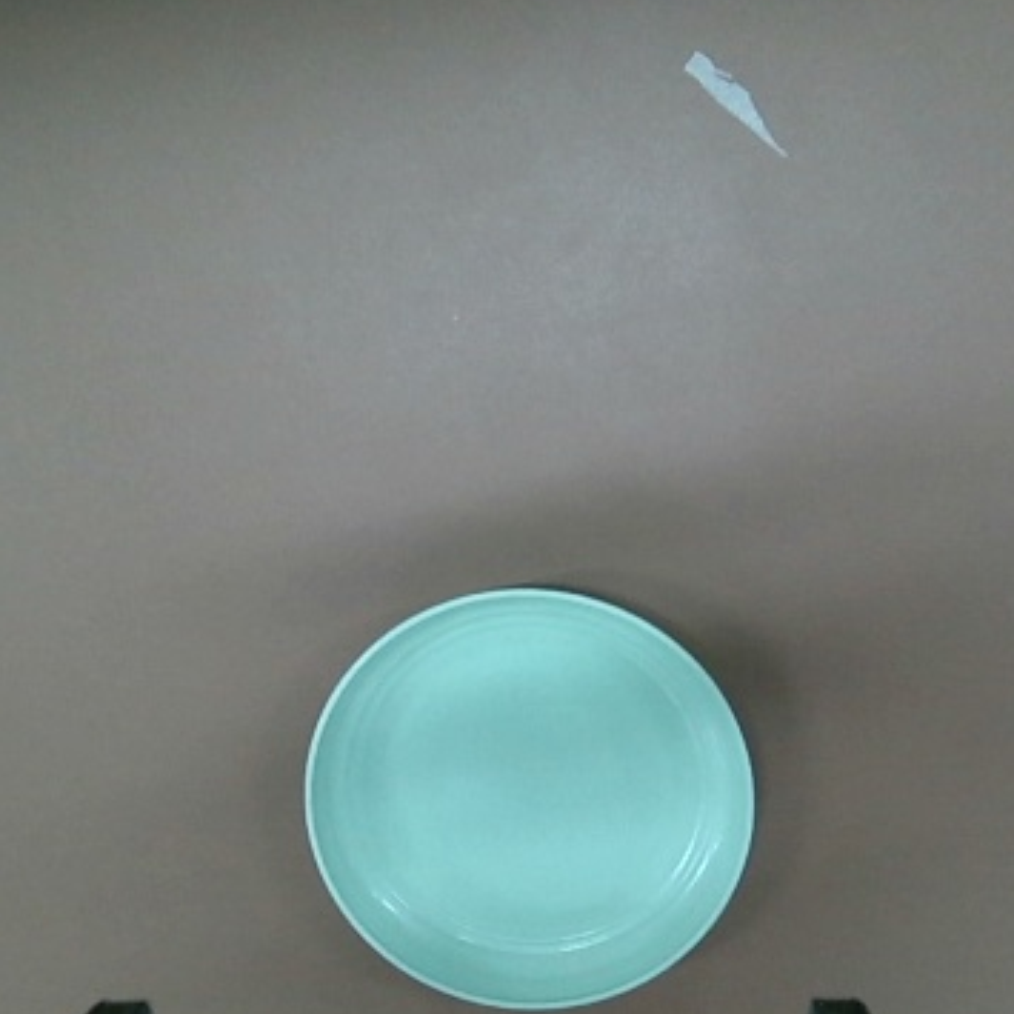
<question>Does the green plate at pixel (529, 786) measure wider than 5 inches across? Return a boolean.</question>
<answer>True</answer>
